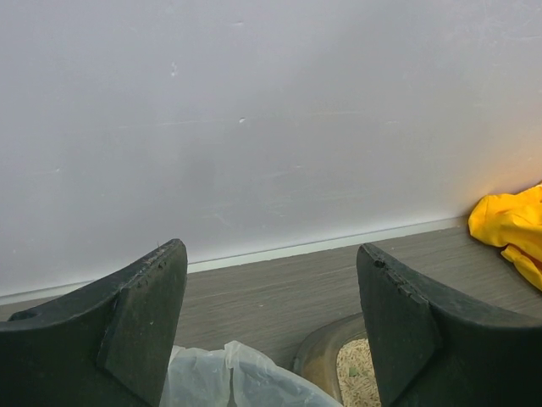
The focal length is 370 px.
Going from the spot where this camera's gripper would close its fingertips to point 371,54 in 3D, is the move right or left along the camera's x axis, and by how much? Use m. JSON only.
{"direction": "right", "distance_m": 0.105}

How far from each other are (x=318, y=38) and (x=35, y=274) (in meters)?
0.443

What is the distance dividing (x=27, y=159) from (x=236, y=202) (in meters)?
0.232

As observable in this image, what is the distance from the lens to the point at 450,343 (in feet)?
0.223

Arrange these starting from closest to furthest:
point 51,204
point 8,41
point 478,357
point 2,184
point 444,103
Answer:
point 478,357, point 8,41, point 2,184, point 51,204, point 444,103

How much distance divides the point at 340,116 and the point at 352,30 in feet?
0.322

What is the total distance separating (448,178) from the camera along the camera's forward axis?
0.584 m

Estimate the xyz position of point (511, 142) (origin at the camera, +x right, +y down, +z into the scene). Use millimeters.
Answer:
(379, -95, 565)

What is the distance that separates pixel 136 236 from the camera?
0.473m

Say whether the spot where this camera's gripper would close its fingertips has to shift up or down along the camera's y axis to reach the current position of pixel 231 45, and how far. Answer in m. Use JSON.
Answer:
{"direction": "up", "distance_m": 0.163}

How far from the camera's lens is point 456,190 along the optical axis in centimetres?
61.5

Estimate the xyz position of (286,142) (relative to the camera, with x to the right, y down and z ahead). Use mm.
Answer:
(19, -72, 435)

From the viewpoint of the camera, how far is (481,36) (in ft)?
1.328

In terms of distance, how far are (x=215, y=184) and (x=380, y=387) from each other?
0.360 metres

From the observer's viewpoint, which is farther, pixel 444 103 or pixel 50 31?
pixel 444 103

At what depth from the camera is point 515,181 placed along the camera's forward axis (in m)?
0.651

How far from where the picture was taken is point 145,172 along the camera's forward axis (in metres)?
0.408

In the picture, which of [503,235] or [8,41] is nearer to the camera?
[8,41]

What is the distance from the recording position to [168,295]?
0.123 metres

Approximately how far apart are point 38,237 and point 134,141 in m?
0.176

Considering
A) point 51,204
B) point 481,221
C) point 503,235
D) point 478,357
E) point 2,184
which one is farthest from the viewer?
point 481,221

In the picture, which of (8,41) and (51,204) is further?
(51,204)

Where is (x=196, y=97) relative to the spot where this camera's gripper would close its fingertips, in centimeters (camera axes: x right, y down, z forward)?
(-7.3, -12.3, 21.1)

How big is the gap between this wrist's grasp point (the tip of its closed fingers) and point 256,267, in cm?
40.0

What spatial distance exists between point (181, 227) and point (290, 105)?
0.215m

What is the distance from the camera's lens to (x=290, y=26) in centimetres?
33.8

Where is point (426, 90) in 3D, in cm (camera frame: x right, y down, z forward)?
(18.8, -13.7, 43.9)
